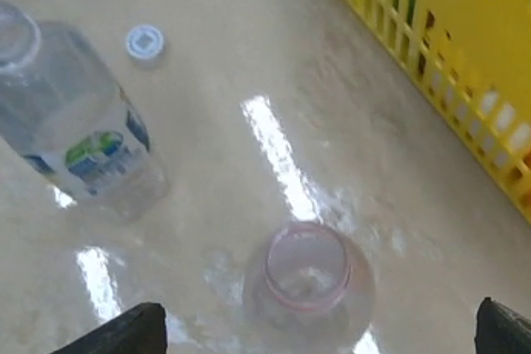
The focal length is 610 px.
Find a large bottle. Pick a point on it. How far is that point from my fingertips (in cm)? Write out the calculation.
Where the fingertips would meet: at (318, 316), depth ≈ 14.9 cm
Large bottle: at (51, 96), depth ≈ 28.6 cm
Ahead = object depth - fingertip depth = 28.6 - 14.9 = 13.7 cm
Right of the fingertips ≈ -12.8 cm
Down from the fingertips ≈ -8.8 cm
Straight-line distance = √(ahead² + right² + down²) = √(13.7² + (-12.8)² + (-8.8)²) = 20.7 cm
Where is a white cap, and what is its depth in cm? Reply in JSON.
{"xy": [146, 42], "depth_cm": 46.3}
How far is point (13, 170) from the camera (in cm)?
44.6
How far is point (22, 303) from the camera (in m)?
0.423
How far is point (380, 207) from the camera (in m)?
0.447
